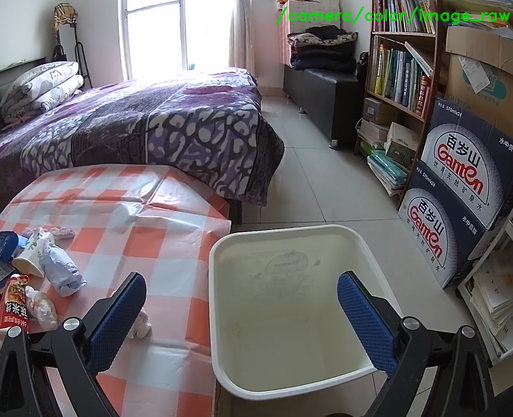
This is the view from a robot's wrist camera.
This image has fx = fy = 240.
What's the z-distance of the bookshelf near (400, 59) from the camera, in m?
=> About 0.700 meters.
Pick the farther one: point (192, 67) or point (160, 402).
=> Point (192, 67).
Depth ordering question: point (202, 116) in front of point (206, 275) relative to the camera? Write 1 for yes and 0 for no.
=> 0
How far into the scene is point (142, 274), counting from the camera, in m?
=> About 0.271 meters.
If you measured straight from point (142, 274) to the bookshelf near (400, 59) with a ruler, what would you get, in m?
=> About 1.118 meters.
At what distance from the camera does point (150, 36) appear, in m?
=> About 1.905 meters.
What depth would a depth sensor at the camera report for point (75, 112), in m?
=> About 0.750 meters.
